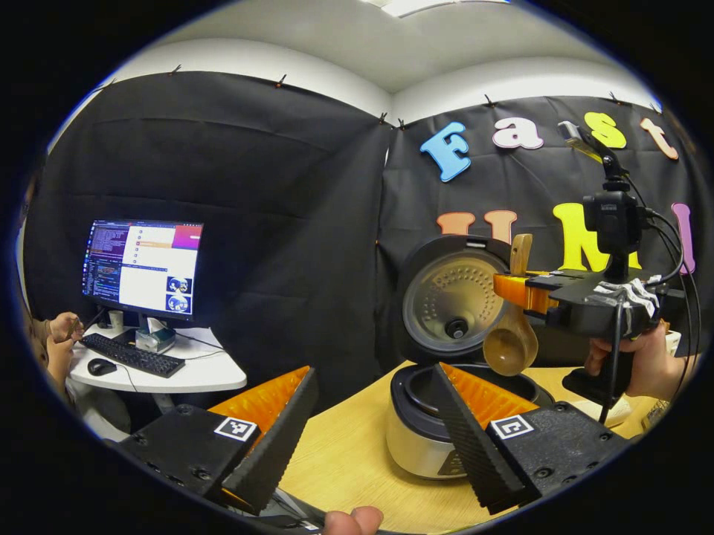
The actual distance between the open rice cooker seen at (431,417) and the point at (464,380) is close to 0.121 m.
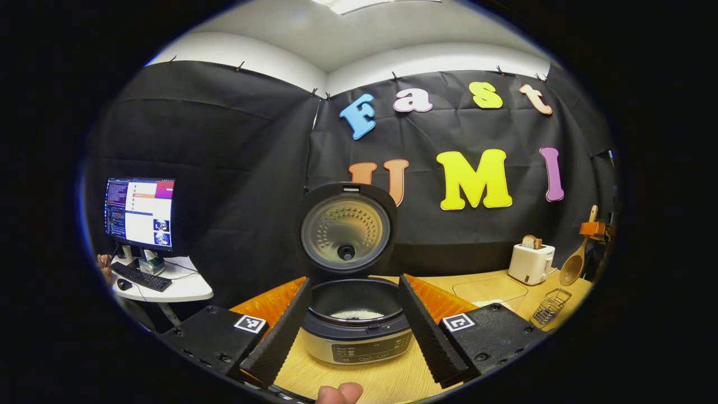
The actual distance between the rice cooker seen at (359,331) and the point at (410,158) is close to 0.780 m.
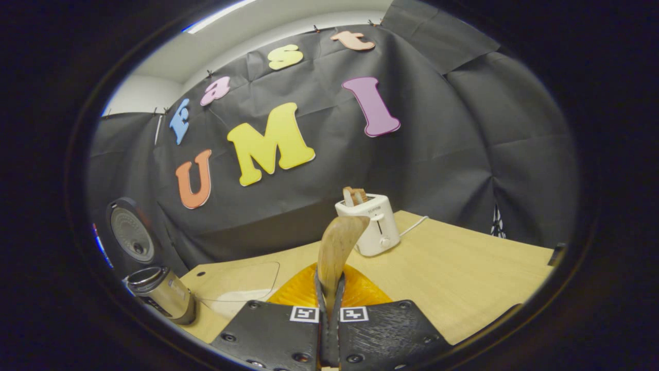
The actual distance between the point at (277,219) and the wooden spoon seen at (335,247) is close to 0.587 m.
